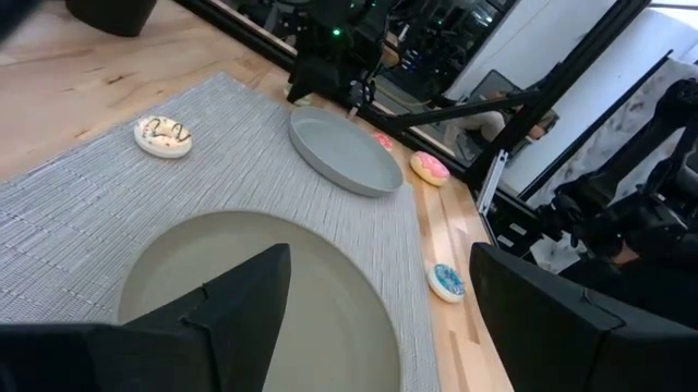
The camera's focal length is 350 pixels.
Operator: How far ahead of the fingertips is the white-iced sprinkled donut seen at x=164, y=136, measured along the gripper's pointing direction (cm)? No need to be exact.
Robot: approx. 23 cm
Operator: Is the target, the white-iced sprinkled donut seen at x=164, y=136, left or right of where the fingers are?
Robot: left
